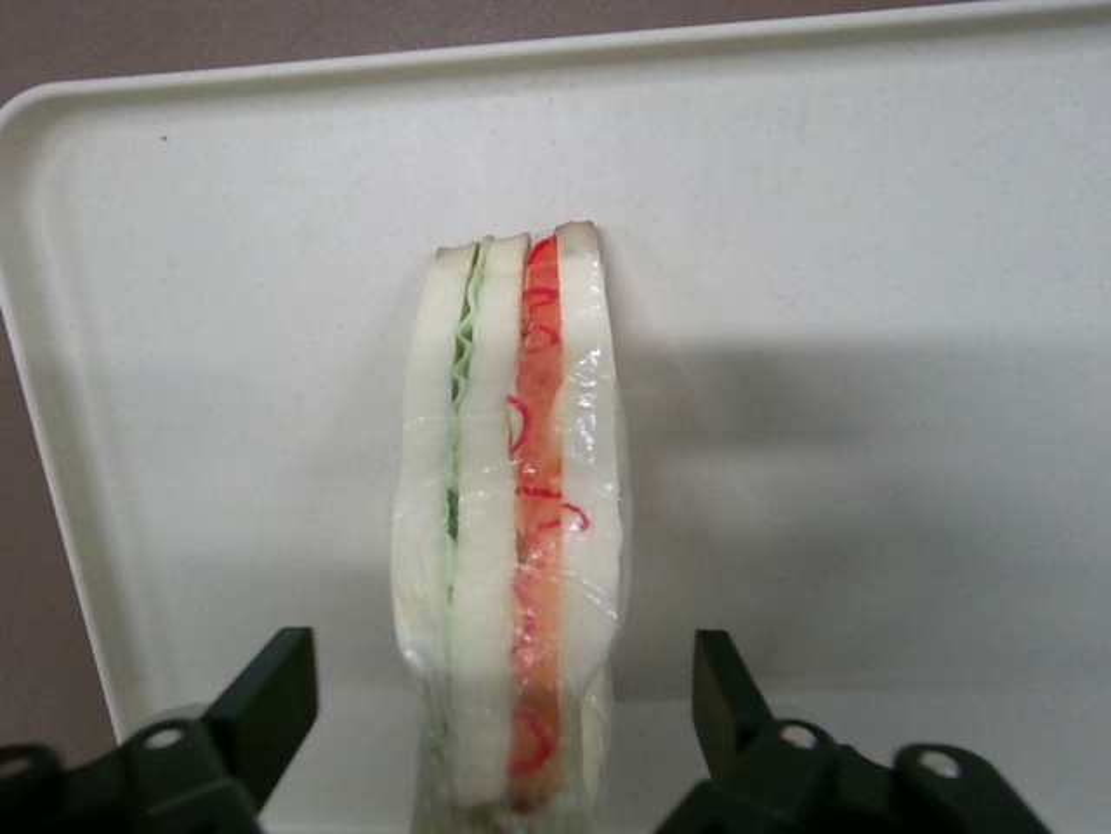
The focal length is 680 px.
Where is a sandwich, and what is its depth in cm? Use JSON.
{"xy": [514, 522], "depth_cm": 13.7}
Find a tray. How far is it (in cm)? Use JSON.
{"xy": [867, 261], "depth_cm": 18.5}
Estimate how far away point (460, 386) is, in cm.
15.0
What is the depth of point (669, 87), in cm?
17.8
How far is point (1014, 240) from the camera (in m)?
0.18
